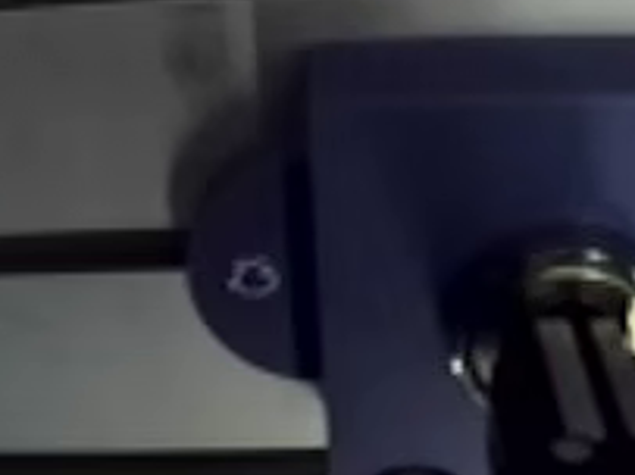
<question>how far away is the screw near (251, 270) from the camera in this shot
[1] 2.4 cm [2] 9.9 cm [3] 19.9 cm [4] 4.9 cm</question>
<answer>3</answer>
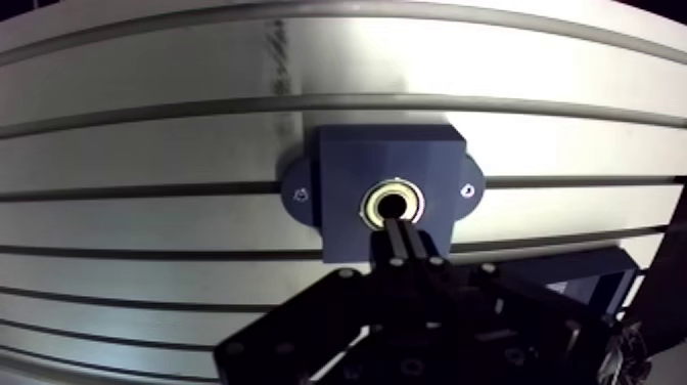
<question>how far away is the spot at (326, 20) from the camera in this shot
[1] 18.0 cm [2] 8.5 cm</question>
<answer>1</answer>
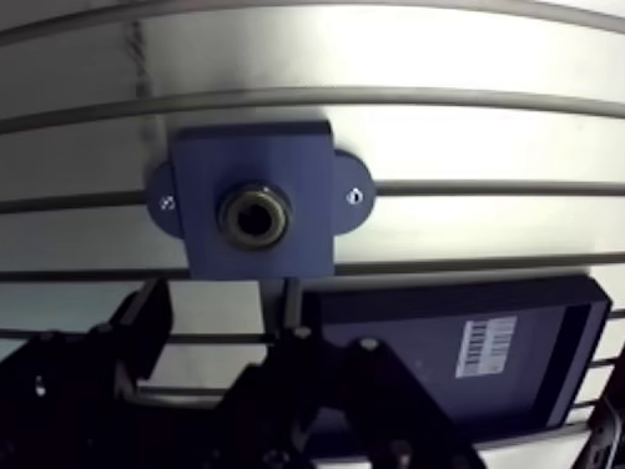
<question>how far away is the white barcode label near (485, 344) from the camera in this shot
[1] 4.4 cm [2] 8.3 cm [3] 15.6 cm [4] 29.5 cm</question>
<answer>4</answer>
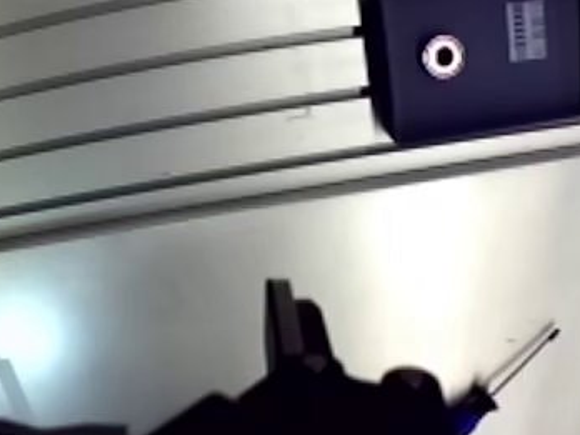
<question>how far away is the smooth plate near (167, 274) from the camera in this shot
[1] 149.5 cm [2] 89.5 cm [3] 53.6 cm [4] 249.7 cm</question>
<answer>3</answer>
